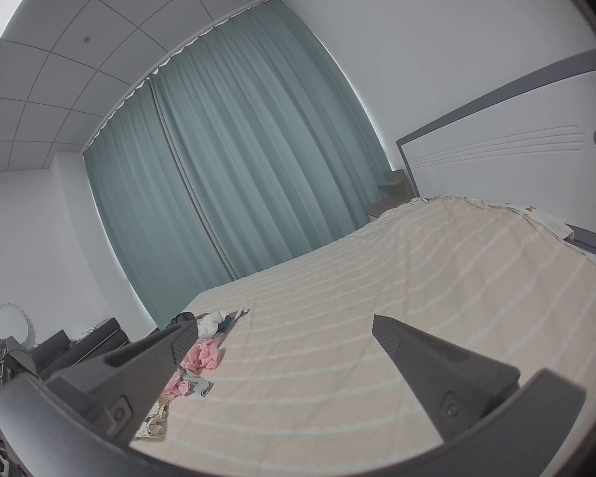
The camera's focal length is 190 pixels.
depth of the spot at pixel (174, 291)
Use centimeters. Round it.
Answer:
190 centimeters
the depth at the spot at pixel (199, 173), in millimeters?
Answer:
1553 millimeters
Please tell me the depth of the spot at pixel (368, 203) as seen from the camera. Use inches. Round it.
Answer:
64 inches
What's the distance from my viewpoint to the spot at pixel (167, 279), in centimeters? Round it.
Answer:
186 centimeters
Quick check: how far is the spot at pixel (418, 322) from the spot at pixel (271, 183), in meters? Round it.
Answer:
1.44 meters
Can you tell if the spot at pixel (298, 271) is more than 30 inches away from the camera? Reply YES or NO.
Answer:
YES
